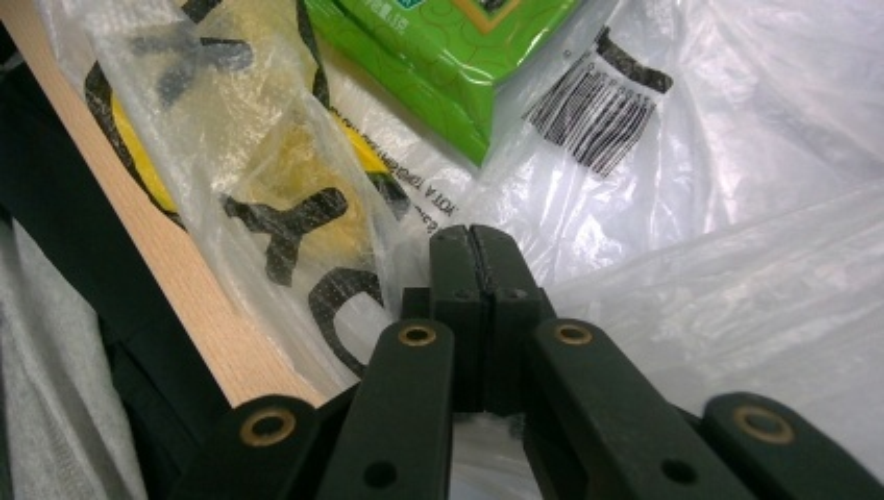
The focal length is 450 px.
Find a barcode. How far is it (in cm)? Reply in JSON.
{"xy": [591, 115], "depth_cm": 11.0}
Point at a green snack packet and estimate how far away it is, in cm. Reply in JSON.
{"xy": [440, 48], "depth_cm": 10.7}
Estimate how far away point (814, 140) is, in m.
0.10
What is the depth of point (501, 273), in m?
0.08
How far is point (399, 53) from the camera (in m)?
0.12
